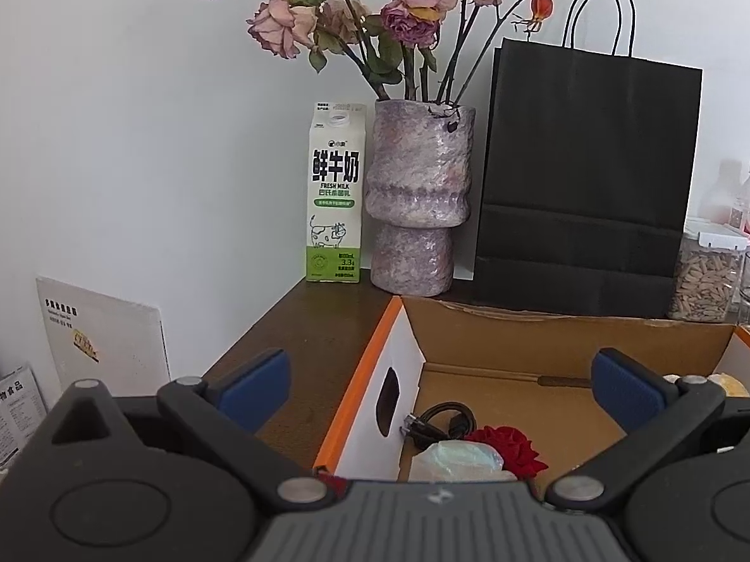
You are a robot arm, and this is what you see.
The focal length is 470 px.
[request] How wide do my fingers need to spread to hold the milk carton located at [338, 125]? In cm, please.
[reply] About 6.9 cm, judging by the image.
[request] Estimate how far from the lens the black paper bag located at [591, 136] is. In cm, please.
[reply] 53.3 cm, roughly.
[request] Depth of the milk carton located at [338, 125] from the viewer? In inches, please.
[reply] Maybe 22.5 in.
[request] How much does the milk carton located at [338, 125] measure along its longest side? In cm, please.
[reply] I make the milk carton located at [338, 125] about 23.1 cm.
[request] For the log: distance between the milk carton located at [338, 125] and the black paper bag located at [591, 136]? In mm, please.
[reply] approx 310 mm
